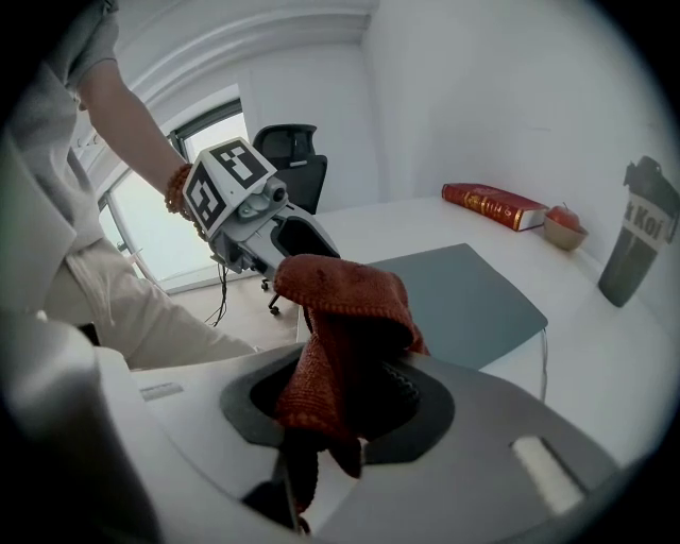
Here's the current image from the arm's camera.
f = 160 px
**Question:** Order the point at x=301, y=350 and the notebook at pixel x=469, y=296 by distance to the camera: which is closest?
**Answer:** point at x=301, y=350

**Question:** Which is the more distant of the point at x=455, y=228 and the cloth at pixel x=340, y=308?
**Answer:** point at x=455, y=228

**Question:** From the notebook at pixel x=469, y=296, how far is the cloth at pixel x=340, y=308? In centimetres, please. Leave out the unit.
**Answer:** 14.9

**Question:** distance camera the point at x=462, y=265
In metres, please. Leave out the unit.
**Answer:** 0.181

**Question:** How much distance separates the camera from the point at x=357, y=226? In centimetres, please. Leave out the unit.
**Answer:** 35.3

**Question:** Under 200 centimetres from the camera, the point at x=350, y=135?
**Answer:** Yes

